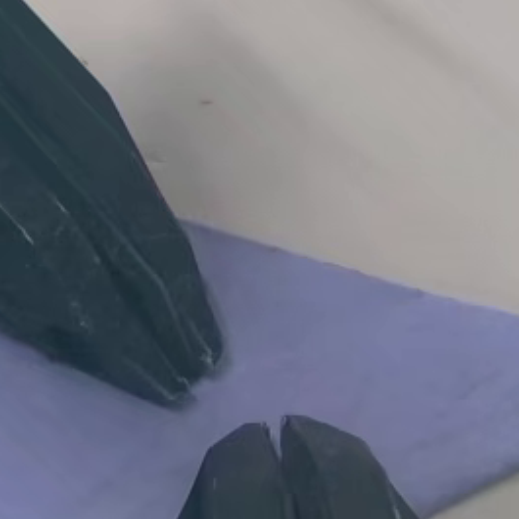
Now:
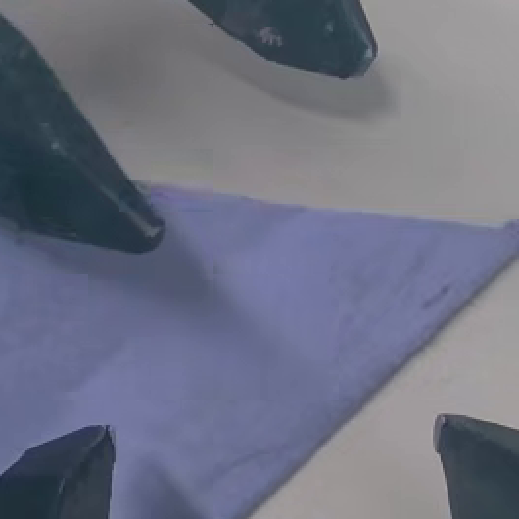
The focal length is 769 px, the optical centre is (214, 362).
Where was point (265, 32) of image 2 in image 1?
moved
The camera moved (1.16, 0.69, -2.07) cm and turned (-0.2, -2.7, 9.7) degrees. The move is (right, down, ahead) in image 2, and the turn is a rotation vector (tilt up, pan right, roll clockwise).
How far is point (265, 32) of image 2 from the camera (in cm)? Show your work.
Same point in image 1: it moved, so can't triangulate
Depth ≈ 15.4 cm
